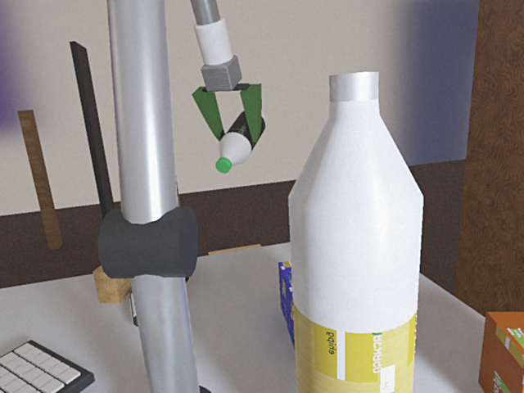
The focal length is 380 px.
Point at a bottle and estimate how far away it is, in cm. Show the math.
Pixel: (237, 143)
Opposite edges: (227, 132), (252, 149)
Size in the image = √((252 - 227)² + (149 - 132)²) = 30 px
Real size ≈ 6.2 cm
Depth = focal length · real size / size in the image = 380 · 6.2 / 30 = 78.5 cm
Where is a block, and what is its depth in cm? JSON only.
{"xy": [110, 287], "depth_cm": 57.8}
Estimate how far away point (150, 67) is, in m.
0.266
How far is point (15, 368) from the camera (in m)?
0.430
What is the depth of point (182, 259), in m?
0.269
